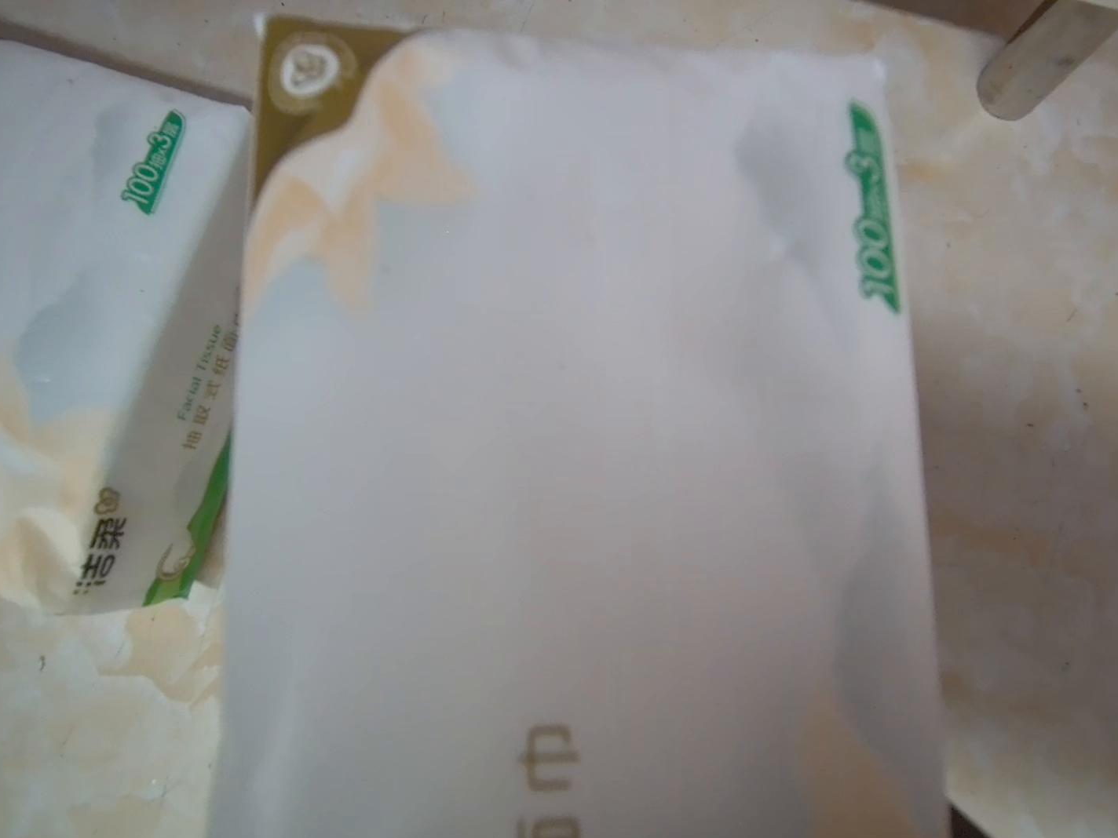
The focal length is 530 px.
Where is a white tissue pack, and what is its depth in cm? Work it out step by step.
Location: (34, 299)
Edges: (8, 597), (53, 54)
Span in the image = √((53 − 8)² + (597 − 54)²) = 545 px
Real span ≈ 13.9 cm
Depth = focal length × real span / span in the image = 530 × 13.9 / 545 = 13.5 cm
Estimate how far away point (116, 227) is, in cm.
14.0
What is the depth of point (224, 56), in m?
0.21
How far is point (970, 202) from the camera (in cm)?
20.6
